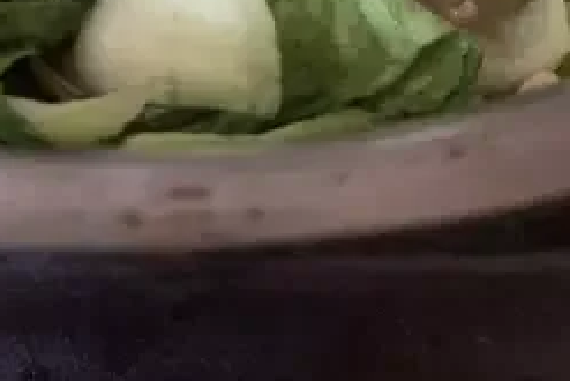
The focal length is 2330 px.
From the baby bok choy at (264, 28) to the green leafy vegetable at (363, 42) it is 22mm.
